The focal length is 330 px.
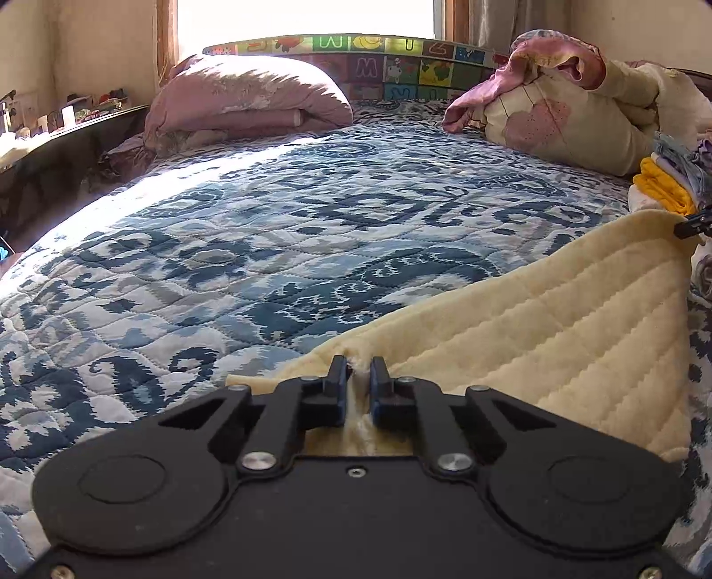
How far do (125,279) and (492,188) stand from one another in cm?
54.2

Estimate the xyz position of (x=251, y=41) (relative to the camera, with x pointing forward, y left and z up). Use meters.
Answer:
(1.159, 0.489, 1.128)

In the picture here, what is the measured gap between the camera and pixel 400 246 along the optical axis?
0.326 m

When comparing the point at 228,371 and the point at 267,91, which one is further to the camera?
the point at 267,91

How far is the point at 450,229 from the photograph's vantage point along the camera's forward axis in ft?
1.175

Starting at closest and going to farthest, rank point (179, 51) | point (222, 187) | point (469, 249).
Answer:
point (469, 249) < point (222, 187) < point (179, 51)

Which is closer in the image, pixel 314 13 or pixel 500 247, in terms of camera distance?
pixel 500 247

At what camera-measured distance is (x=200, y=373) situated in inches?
7.68

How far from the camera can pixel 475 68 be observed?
1.349 metres

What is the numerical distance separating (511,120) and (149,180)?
39.61 inches

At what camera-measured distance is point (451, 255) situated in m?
0.309

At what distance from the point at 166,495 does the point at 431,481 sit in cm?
5.1

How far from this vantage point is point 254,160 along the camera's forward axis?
690 mm

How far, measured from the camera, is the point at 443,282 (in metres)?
0.273

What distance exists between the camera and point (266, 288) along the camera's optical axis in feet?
0.901

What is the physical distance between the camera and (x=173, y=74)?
0.828 meters

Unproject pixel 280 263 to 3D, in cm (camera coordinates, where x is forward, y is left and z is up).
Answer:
(31.0, 7.3, 2.2)

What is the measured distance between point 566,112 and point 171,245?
37.90 inches

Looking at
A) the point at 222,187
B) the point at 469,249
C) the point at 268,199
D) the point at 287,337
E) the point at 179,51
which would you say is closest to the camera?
the point at 287,337

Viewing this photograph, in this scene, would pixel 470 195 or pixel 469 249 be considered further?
pixel 470 195

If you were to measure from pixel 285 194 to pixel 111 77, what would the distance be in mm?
1607

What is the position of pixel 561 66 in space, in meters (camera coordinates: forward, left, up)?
(0.577, -0.513, 0.557)

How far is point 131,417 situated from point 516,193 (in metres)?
0.572
